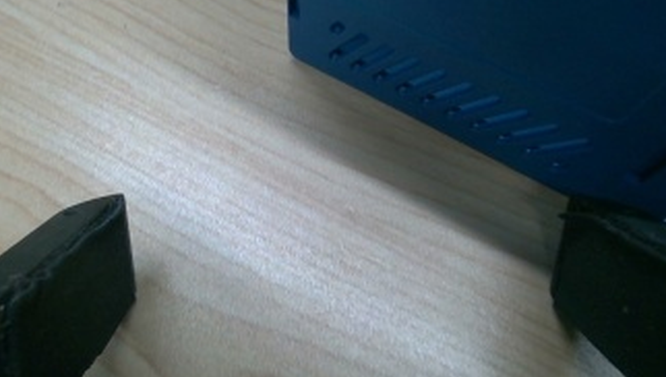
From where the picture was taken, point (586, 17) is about 2.9 in away.
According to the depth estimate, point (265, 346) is 3.7 in from the camera.
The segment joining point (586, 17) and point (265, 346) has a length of 3.3 in.
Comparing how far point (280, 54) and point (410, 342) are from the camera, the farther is point (280, 54).
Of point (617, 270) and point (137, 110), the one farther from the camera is point (137, 110).
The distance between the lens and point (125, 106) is 4.6 in.
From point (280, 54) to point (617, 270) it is 3.7 in.
